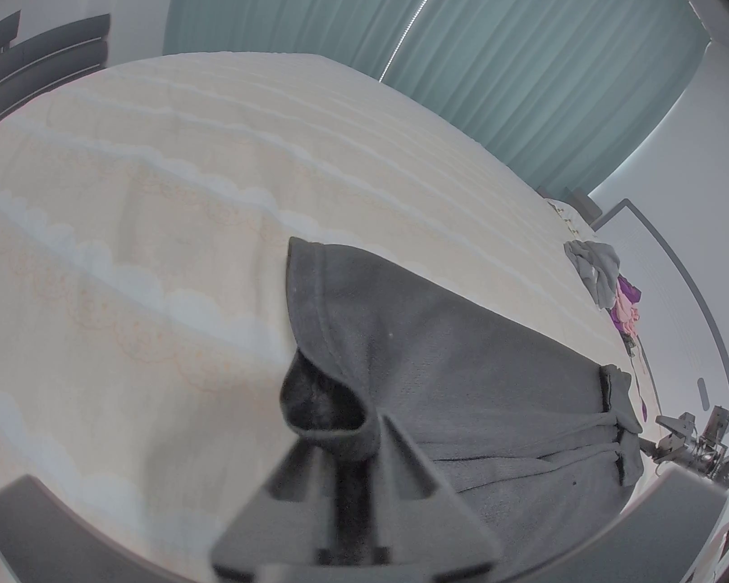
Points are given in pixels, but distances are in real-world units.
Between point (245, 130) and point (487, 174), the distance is 59 cm.
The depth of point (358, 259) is 14 cm.
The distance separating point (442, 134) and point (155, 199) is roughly 70 cm.
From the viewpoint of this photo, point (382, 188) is 20 cm away.
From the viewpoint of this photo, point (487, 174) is 53 cm away.
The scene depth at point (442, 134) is 57 cm.
